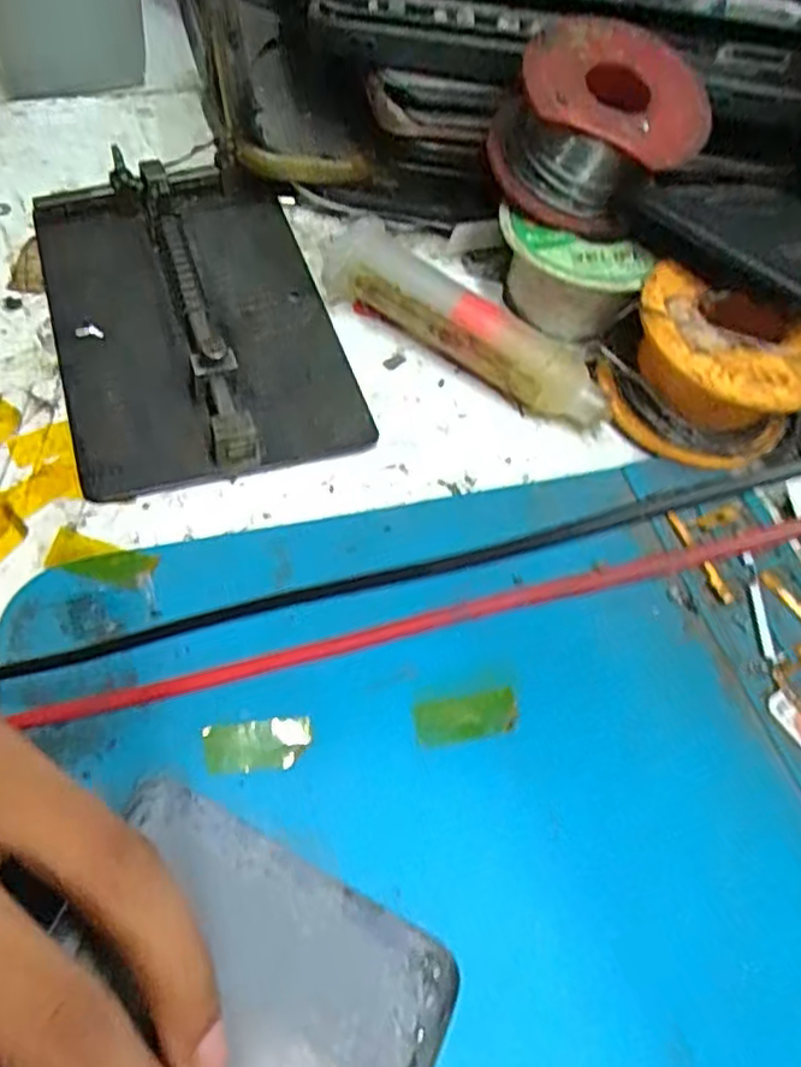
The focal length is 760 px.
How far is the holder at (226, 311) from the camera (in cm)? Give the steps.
Edges: (152, 161), (219, 480)
Real size ≈ 9.4 cm
Size in pixels = sqrt((219 - 152)^2 + (480 - 161)^2) = 326 px
Depth = focal length * real size / size in pixels = 760 * 9.4 / 326 = 21.9 cm
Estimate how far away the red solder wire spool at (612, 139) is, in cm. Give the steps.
Edges: (644, 30), (554, 228)
Real size ≈ 6.1 cm
Size in pixels = sqrt((644 - 554)^2 + (228 - 30)^2) = 217 px
Depth = focal length * real size / size in pixels = 760 * 6.1 / 217 = 21.4 cm
